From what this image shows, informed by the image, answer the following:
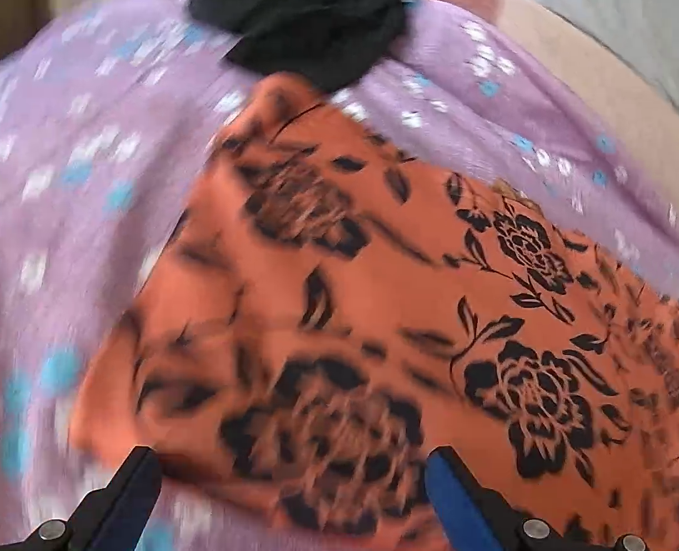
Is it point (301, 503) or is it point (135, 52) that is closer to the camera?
point (301, 503)

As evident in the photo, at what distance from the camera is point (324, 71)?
36.6 cm

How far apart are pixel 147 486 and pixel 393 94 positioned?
41.5 centimetres

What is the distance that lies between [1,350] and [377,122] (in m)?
0.342

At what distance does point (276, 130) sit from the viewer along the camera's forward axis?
22.8cm

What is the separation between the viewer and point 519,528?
0.066 meters

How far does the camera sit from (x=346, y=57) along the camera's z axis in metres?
0.387

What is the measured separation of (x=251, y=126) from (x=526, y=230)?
204 millimetres

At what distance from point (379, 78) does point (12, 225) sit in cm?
38.2

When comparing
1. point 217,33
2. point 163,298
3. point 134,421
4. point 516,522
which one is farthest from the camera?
point 217,33

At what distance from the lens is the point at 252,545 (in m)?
0.115

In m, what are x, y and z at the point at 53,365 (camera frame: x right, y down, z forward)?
(-0.127, 0.035, 0.132)

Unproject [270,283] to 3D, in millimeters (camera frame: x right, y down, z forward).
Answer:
(-30, 3, 164)

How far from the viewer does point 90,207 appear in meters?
0.196

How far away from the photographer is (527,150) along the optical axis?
409 millimetres

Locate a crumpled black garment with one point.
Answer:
(311, 6)

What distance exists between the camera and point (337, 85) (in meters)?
0.367

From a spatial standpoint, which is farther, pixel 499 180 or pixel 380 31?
pixel 380 31
